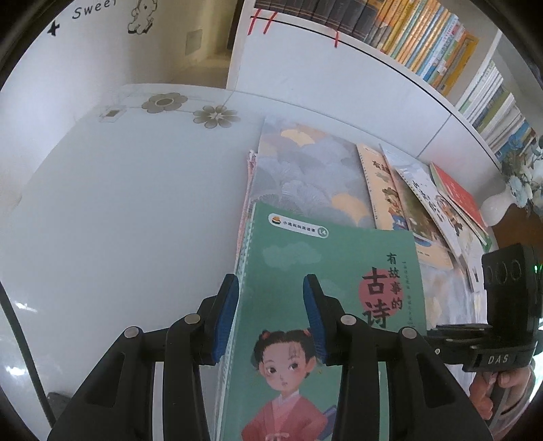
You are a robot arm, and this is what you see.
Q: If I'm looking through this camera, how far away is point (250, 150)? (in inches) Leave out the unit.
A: 10.4
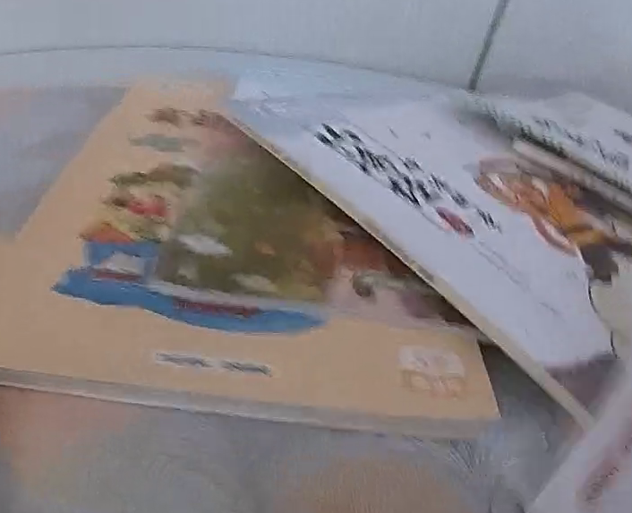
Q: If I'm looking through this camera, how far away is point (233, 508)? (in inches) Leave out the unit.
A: 4.9
